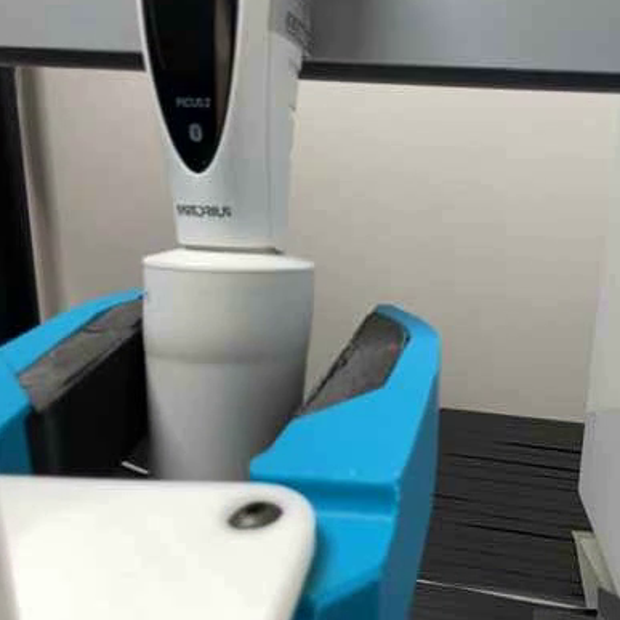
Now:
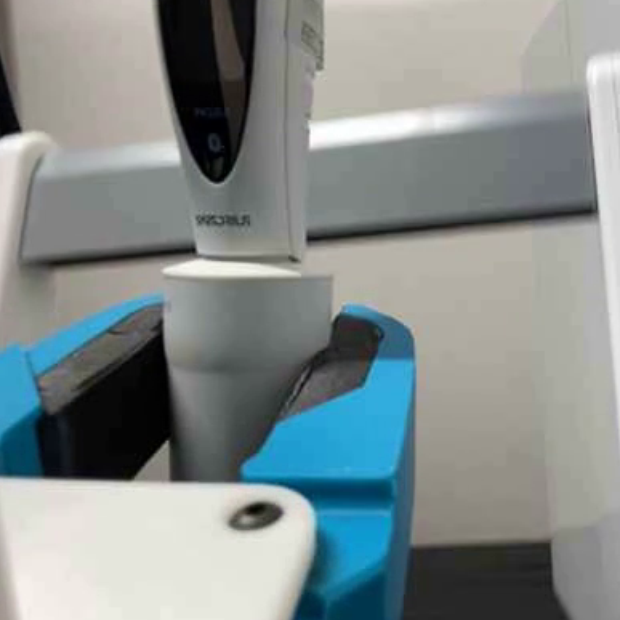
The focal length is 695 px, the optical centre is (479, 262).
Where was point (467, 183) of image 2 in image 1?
[618, 16]
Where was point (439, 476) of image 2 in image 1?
[470, 333]
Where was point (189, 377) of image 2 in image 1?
moved
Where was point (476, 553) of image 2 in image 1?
[502, 425]
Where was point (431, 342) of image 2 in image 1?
[480, 192]
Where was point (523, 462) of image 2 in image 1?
[560, 332]
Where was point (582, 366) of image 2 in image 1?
out of view
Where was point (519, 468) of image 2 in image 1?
[556, 338]
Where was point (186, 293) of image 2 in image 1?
moved
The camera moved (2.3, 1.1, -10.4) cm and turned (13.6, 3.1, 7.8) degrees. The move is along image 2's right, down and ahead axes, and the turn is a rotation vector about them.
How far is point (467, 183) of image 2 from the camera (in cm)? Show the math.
Same point in image 1: (618, 16)
Lens distortion: small
With the camera's turn undone = (618, 16) rotated by (-13.6, -3.1, -7.8) degrees = (551, 178)
Disparity in x = 551 - 467 = 84 px
Pixels from centre = 551 - 479 = 72 px
Depth = (focal length * move right - pixels from centre * move ahead) / disparity = (695 * 2.3 - 72 * (-10.4)) / 84 = (1598.5 - (-748.8)) / 84 = 2347.3 / 84 = 27.9 cm
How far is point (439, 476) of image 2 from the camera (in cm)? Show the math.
Same point in image 1: (470, 333)
Lens distortion: small
With the camera's turn undone = (470, 333) rotated by (-13.6, -3.1, -7.8) degrees = (453, 510)
Disparity in y = 510 - 476 = 34 px
Pixels from centre = 510 - 262 = 248 px
Depth = (focal length * move down - pixels from centre * move ahead) / disparity = (695 * 1.1 - 248 * (-10.4)) / 34 = (764.5 - (-2579.2)) / 34 = 3343.7 / 34 = 98.3 cm
